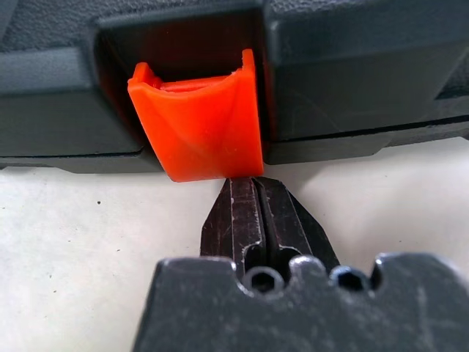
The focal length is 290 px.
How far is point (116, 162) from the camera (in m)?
0.086
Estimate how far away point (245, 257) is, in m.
0.060
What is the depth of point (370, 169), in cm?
10.1
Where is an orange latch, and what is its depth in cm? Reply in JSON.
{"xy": [201, 122], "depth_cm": 6.5}
